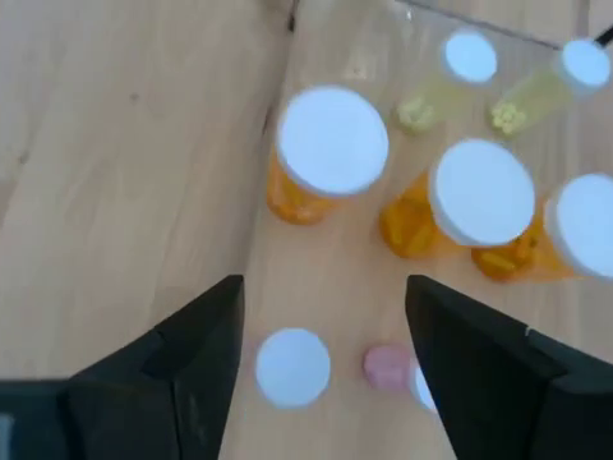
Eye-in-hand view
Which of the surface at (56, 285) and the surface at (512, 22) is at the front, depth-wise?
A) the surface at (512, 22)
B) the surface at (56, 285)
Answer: B) the surface at (56, 285)
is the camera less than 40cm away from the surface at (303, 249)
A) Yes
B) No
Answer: A) Yes
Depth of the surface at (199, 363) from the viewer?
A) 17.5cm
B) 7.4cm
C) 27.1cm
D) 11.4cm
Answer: B) 7.4cm
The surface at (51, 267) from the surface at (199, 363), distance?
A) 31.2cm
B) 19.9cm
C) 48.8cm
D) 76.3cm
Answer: B) 19.9cm
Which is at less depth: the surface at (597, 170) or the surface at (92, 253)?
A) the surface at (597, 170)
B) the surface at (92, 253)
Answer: B) the surface at (92, 253)
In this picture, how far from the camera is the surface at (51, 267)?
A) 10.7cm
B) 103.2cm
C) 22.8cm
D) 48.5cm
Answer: C) 22.8cm
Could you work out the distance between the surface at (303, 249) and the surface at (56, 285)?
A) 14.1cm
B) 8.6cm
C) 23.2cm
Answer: A) 14.1cm
